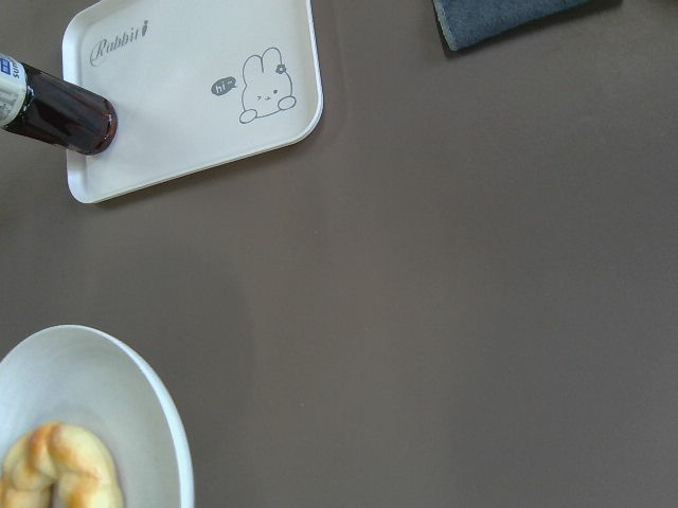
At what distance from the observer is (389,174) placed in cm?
39.1

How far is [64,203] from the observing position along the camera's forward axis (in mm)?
547

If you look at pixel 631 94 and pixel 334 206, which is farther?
pixel 334 206

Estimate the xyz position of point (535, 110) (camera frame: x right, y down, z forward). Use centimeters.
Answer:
(13.9, -10.1, 35.0)

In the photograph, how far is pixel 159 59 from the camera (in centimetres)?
50.3

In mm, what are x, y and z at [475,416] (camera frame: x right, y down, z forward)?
(96, 117, 349)

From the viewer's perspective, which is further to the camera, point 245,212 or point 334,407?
point 245,212

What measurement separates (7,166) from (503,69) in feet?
1.885

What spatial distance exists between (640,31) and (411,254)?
0.708ft

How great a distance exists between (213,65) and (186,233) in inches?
6.48

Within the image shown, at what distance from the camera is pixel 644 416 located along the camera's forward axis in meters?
0.308

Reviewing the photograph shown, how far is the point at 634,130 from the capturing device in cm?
32.4

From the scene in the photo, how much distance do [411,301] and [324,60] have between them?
0.220m

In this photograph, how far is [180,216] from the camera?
476mm

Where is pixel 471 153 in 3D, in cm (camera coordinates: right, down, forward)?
(9.8, -7.4, 36.6)

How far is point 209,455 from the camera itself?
1.442 feet

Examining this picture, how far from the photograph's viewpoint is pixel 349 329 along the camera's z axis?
0.394m

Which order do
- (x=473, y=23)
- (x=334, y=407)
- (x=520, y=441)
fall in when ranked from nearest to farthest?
1. (x=520, y=441)
2. (x=473, y=23)
3. (x=334, y=407)

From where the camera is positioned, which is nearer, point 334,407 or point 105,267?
point 334,407

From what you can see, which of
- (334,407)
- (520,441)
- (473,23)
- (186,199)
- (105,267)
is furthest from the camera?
(105,267)

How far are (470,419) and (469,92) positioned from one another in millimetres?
241

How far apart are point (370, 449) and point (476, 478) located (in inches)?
3.17

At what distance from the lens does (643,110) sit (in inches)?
12.69
